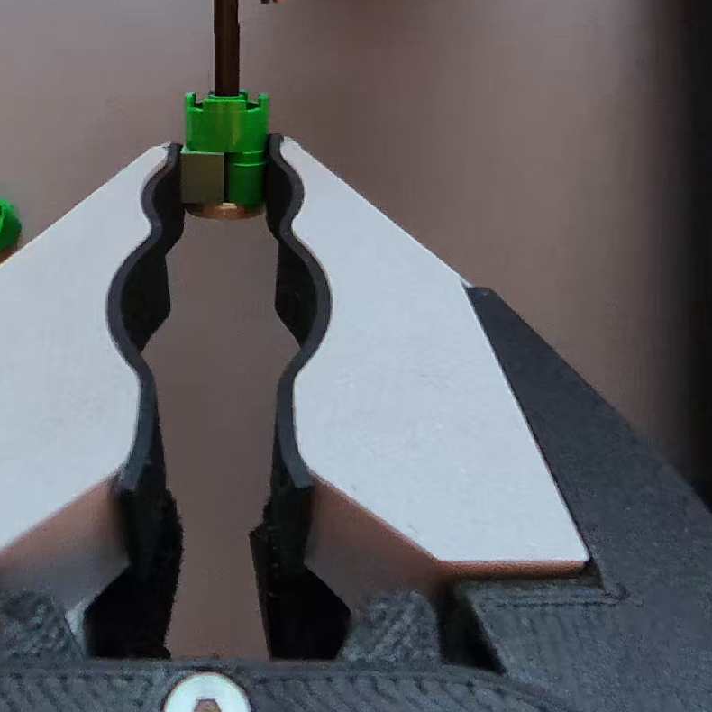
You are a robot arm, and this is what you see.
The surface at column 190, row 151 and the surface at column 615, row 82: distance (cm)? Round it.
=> About 11 cm.
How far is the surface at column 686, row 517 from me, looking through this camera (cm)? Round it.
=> Maybe 8 cm.
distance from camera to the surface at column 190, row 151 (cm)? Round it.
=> Its depth is about 12 cm.
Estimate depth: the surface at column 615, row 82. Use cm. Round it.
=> Estimated at 18 cm.
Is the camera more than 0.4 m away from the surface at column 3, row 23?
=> No
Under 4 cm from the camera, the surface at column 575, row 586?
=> No
